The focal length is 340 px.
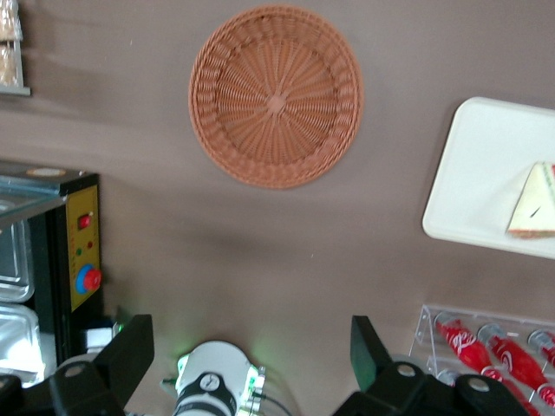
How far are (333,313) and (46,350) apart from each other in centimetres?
57.8

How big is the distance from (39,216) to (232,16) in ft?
1.541

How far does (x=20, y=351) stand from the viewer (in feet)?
2.212

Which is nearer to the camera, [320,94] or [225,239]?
[320,94]

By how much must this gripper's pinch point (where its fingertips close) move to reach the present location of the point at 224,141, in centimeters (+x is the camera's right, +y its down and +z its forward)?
(-8.9, -18.2, 45.0)

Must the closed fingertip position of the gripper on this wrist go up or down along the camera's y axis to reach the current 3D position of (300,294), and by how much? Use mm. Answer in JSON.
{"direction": "down", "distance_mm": 123}

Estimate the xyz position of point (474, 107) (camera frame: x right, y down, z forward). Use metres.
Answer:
(0.346, -0.188, 0.594)

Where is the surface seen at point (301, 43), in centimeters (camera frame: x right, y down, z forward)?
(3.7, -28.7, 57.0)

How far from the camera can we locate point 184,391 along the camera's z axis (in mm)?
644

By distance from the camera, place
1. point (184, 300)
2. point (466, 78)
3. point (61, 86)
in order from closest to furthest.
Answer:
point (466, 78)
point (61, 86)
point (184, 300)

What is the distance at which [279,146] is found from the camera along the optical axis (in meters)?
0.621

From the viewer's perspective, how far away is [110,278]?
0.736 m

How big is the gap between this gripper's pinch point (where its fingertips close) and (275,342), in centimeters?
64.6

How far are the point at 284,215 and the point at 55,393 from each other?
584mm

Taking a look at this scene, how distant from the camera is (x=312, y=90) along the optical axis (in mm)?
594

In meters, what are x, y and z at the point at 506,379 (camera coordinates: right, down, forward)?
(0.430, 0.316, 0.633)

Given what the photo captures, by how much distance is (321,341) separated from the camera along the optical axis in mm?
754

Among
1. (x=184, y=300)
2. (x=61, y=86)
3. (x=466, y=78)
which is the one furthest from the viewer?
(x=184, y=300)

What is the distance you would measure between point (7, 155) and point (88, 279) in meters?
0.299

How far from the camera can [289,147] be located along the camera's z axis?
2.038ft

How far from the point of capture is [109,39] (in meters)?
0.599

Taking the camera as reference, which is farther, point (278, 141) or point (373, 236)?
point (373, 236)

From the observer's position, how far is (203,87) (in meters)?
0.577

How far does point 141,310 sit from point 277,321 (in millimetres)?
306

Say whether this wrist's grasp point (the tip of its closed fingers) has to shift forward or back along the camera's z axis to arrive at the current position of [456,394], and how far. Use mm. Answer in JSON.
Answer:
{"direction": "back", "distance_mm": 67}

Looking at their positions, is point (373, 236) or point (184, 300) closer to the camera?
point (373, 236)

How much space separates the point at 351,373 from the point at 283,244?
0.356 meters
